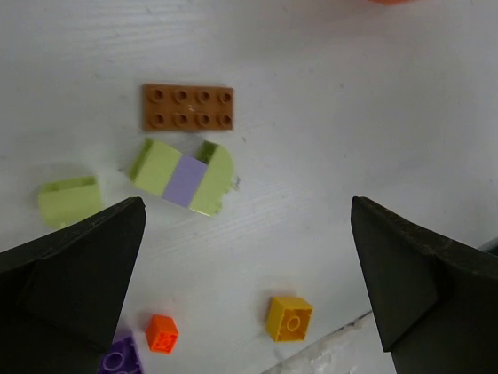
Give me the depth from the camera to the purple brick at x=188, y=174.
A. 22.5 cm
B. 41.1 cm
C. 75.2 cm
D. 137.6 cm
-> A
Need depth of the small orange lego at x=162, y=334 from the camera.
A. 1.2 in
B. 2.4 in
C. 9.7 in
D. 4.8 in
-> C
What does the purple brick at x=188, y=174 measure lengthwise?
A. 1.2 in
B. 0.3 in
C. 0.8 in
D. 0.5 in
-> A
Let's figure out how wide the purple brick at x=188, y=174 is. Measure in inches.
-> 0.7 in
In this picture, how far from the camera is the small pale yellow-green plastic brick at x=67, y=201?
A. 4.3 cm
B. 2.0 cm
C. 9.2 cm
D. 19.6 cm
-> D
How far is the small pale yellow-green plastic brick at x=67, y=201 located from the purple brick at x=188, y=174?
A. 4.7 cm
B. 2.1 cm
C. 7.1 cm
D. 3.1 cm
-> C
